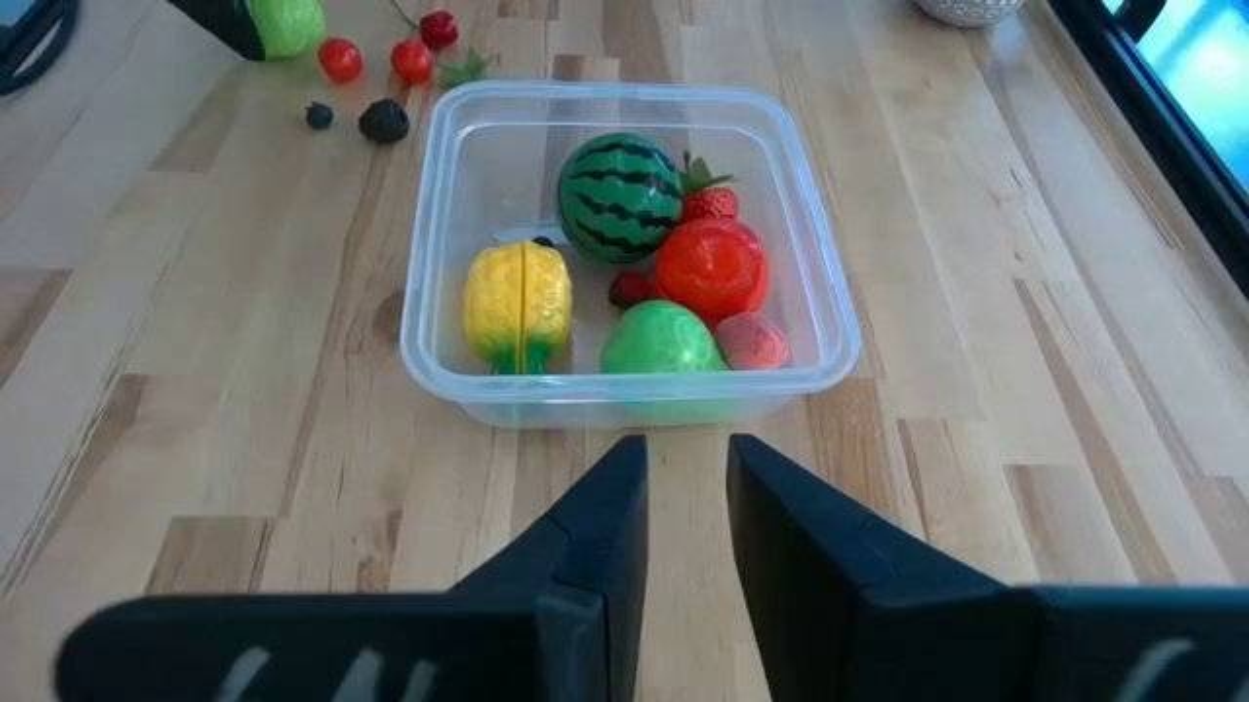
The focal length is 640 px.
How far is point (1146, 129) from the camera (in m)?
0.451
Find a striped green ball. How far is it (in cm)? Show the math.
Location: (617, 205)
Opposite edges: (619, 133), (619, 262)
Apparent span = 262 - 133 = 129 px
True span: about 6.1 cm
Depth = focal length * true span / apparent span = 640 * 6.1 / 129 = 30.3 cm
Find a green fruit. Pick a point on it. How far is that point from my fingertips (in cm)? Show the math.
Where the fingertips would meet: at (691, 465), depth: about 10.9 cm
Green fruit: at (660, 342), depth: about 25.4 cm
Forward = object depth - fingertip depth = 25.4 - 10.9 = 14.5 cm
Right of the fingertips: about 0.2 cm
Down from the fingertips: about -2.4 cm
Straight-line distance = sqrt(forward^2 + right^2 + down^2) = sqrt(14.5^2 + 0.2^2 + (-2.4)^2) = 14.7 cm
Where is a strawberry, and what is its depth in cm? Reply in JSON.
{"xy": [709, 201], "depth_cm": 32.2}
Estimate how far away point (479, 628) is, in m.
0.036
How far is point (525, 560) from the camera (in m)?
0.065
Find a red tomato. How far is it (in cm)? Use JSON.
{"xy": [340, 57], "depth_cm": 38.4}
